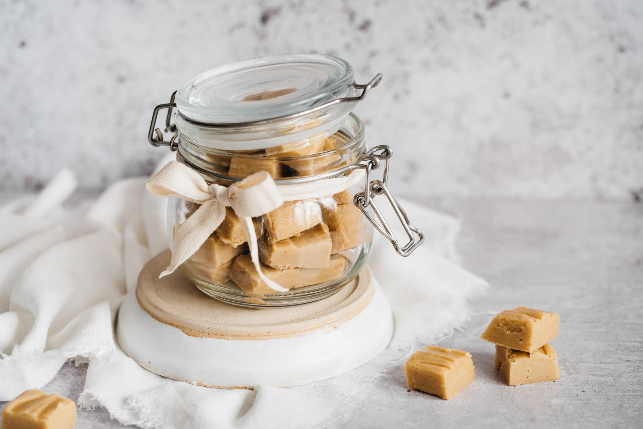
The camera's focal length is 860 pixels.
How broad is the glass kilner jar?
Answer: 4.5 inches.
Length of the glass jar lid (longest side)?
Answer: 3.8 inches.
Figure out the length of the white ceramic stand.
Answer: 5.8 inches.
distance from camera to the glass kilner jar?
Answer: 17.5 inches.
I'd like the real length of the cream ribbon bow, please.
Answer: 4.2 inches.
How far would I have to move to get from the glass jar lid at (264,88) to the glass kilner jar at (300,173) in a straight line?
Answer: 2.1 inches.
